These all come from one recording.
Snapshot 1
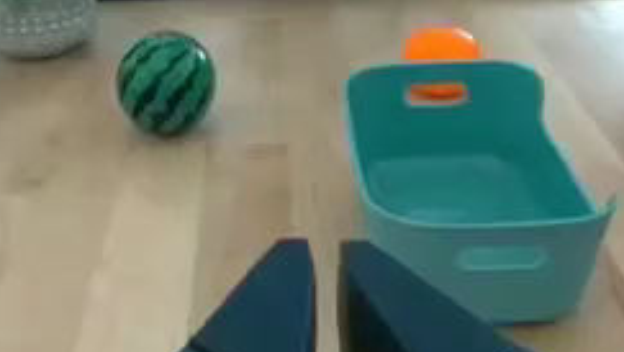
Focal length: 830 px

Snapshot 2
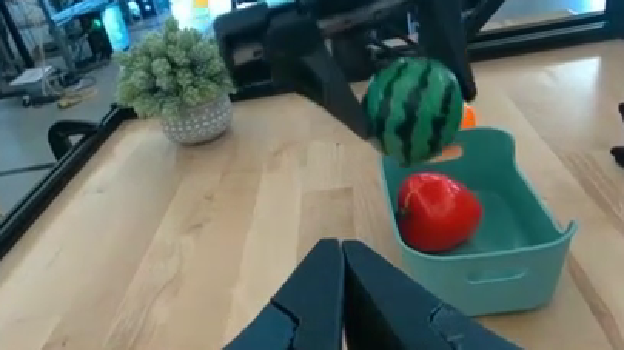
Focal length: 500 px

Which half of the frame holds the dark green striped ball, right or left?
right
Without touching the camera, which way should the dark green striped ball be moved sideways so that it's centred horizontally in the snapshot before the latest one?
right
